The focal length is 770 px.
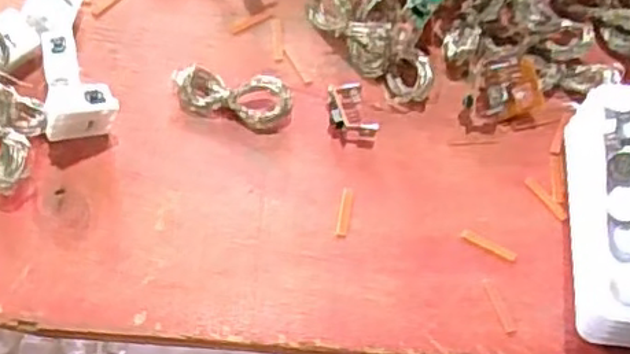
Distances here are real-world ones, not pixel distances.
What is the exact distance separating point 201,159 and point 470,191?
0.11 metres

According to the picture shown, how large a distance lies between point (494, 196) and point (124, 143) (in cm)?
15.3

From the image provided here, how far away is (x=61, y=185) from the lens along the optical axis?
12.05 inches

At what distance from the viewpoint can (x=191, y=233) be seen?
0.30 meters

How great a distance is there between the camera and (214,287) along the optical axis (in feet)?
0.96

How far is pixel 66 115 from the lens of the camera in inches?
11.82

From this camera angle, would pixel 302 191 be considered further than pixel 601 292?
Yes

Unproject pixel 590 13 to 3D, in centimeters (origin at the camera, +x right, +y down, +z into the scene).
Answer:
(12.0, -7.1, 37.1)

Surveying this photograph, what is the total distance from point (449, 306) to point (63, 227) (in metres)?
0.15

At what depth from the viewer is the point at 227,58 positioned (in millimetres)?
347

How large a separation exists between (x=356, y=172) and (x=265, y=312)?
0.07 m

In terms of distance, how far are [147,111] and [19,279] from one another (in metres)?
0.09

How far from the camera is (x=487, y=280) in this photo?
30.6 centimetres

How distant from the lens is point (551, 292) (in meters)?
0.31

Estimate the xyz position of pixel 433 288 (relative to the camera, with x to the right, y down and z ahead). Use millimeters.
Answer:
(45, 44, 303)

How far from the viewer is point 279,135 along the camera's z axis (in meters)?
0.33

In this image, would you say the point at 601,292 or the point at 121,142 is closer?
the point at 601,292

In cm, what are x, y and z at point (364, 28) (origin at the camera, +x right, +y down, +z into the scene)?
(2.0, -6.3, 34.7)

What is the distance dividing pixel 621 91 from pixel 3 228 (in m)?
0.24

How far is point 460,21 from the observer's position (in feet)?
1.17
